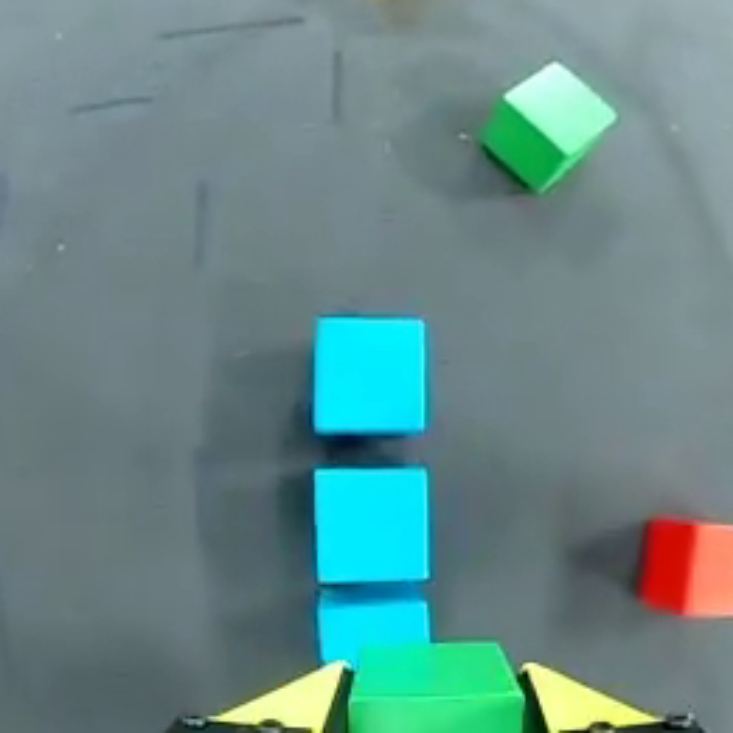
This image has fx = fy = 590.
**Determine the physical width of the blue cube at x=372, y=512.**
Approximately 1.2 inches

